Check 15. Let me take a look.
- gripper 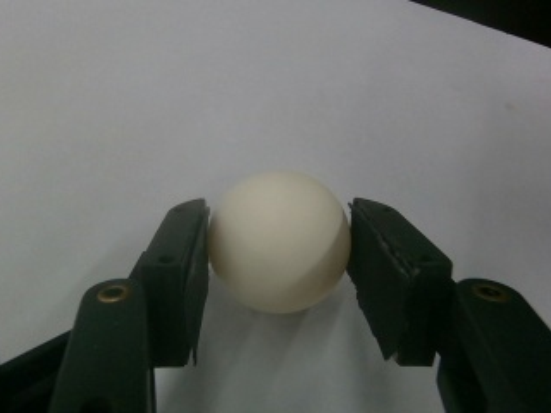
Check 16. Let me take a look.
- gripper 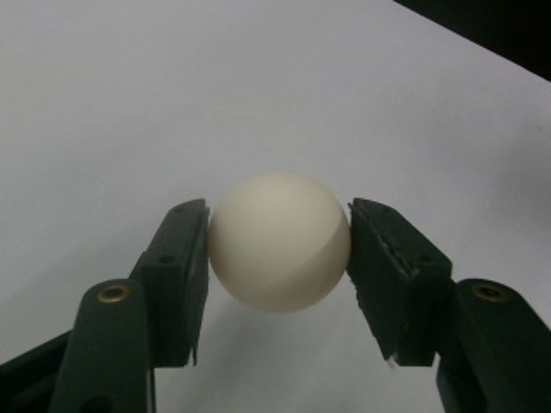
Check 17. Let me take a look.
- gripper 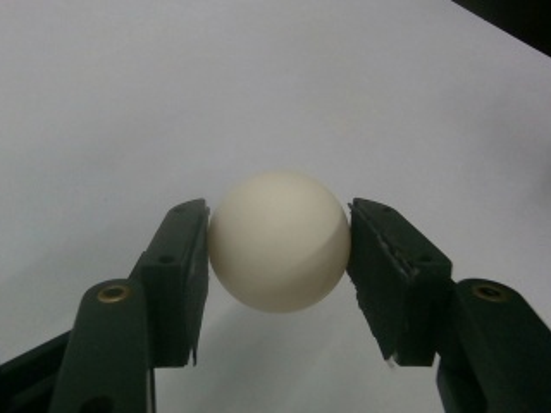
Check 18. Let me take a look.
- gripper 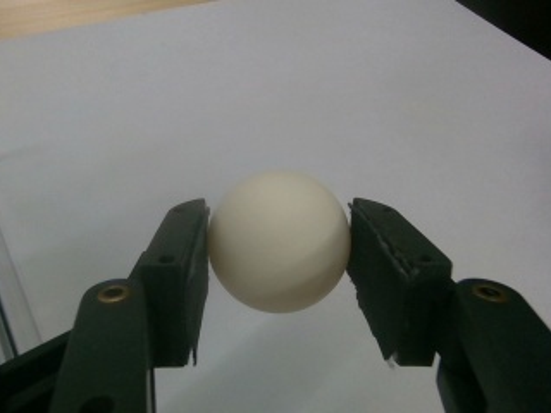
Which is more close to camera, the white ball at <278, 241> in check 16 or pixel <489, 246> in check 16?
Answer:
the white ball at <278, 241> in check 16
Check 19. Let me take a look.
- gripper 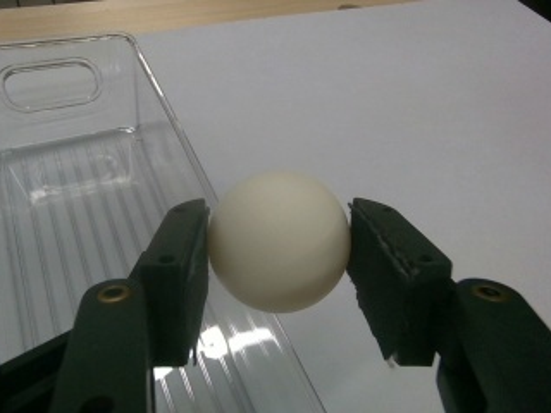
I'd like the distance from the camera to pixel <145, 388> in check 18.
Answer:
approximately 4.9 centimeters
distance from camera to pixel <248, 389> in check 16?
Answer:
approximately 13.5 centimeters
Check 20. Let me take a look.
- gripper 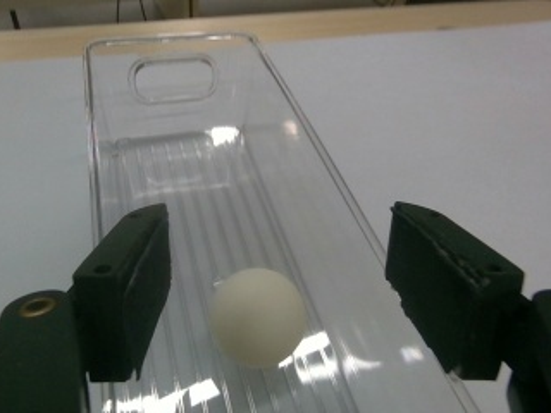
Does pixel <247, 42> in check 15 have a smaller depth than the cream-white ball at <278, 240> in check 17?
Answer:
no
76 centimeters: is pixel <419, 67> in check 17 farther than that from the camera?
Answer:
no
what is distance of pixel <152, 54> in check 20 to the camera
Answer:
approximately 21.5 centimeters
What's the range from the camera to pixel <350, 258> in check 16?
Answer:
approximately 9.6 centimeters
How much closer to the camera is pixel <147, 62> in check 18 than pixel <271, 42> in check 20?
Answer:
10.2 centimeters
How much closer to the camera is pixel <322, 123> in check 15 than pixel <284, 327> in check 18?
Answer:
2.8 centimeters
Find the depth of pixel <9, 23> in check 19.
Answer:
approximately 33.0 centimeters
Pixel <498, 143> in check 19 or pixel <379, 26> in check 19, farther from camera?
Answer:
pixel <379, 26> in check 19
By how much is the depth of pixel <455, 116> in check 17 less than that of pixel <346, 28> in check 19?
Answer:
11.6 centimeters
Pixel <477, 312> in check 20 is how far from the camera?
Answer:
approximately 7.2 centimeters
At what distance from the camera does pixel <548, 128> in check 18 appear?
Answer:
approximately 37.9 centimeters
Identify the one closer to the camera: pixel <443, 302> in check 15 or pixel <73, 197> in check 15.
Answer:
pixel <443, 302> in check 15
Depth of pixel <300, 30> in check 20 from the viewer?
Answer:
approximately 42.9 centimeters
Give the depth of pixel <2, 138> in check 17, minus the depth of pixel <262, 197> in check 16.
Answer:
9.7 centimeters
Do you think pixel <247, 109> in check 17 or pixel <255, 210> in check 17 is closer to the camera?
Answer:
pixel <255, 210> in check 17
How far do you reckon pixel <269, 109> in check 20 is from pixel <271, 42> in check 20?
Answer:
approximately 14.0 centimeters
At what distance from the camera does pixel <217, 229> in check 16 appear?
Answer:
approximately 9.2 centimeters
